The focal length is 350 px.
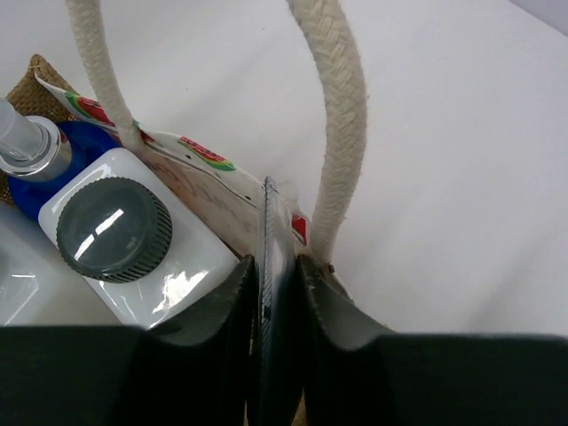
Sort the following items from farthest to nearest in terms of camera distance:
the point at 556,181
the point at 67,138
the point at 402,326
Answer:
1. the point at 556,181
2. the point at 402,326
3. the point at 67,138

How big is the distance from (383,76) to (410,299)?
212 millimetres

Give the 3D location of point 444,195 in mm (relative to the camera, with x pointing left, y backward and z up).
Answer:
(-139, -300, 18)

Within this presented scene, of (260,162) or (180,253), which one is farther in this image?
(260,162)

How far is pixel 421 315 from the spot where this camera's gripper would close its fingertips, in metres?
0.176

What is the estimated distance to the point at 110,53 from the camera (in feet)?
1.161

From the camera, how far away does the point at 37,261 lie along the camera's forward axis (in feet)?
0.427

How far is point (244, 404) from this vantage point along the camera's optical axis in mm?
111

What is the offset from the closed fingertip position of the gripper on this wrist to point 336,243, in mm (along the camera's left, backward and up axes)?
(-48, -141, -3)

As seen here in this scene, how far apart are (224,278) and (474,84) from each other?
1.074 ft

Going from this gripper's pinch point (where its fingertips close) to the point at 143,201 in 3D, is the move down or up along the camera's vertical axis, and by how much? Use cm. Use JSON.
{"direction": "up", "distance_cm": 2.5}

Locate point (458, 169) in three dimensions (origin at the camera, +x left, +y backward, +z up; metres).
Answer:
(-0.155, -0.307, 0.042)

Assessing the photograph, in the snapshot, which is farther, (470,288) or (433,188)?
(433,188)

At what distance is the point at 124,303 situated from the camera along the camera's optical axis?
0.120 metres

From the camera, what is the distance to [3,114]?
12.4cm

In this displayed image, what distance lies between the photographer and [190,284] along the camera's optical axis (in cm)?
12.3

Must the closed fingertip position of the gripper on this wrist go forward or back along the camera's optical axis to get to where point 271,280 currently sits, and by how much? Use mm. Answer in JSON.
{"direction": "back", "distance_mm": 45}

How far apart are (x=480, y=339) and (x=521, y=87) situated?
15.24 inches

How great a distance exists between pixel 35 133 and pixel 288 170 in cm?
20.4

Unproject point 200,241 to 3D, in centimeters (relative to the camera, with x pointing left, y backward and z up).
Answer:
(3.1, -12.8, -1.0)

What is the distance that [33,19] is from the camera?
0.370 meters

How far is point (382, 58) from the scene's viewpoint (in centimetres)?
34.4

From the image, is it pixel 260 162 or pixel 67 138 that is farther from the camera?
pixel 260 162

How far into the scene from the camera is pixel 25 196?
159 millimetres

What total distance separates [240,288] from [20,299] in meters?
0.084

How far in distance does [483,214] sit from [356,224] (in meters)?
0.109

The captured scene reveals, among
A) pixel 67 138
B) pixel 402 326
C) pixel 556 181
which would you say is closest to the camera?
pixel 67 138
